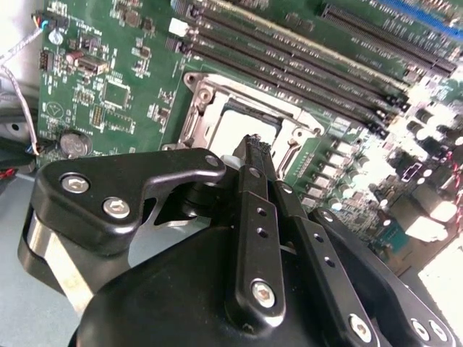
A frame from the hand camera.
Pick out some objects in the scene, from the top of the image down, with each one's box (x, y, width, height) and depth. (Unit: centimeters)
- green motherboard: [38, 0, 425, 241], 19.0 cm
- white cable: [0, 28, 43, 38], 14.1 cm
- white cable: [0, 66, 40, 89], 18.4 cm
- red cable: [447, 152, 16, 79], 18.3 cm

